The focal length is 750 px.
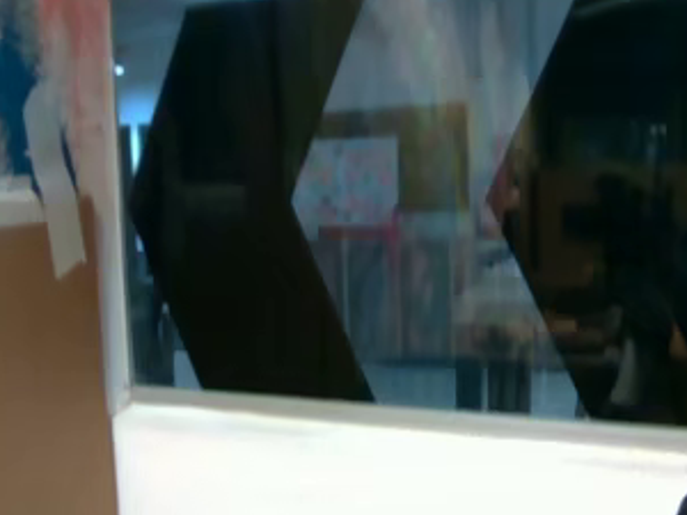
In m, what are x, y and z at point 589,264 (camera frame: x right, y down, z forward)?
(0.220, 0.006, 0.680)

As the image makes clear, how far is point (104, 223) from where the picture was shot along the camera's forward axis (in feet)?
2.601

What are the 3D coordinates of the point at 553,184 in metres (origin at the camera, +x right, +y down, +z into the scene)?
(0.188, -0.066, 0.681)

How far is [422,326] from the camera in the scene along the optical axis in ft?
2.403

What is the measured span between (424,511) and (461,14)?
1.541ft

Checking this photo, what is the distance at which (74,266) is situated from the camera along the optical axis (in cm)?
75.1

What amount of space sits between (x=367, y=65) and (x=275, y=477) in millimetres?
425

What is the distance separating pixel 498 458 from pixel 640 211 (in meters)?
0.257

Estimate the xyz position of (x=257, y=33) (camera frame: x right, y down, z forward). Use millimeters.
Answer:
(-87, -225, 746)

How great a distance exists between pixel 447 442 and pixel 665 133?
337 mm

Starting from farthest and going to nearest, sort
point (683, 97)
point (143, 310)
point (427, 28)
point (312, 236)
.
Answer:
point (143, 310) → point (312, 236) → point (427, 28) → point (683, 97)

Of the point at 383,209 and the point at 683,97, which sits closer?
the point at 683,97

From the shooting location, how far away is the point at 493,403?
72.1 cm

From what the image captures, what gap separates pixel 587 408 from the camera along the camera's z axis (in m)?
0.696

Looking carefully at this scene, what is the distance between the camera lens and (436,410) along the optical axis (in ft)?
2.422

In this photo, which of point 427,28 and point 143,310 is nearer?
point 427,28

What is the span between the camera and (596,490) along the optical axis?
0.671m

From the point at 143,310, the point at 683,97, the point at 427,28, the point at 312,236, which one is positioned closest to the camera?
the point at 683,97

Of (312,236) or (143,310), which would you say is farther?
(143,310)

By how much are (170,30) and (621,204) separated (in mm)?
478

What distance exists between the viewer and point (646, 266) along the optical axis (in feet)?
2.187

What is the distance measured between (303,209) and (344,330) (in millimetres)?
130

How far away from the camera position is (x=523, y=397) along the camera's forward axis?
2.335 ft
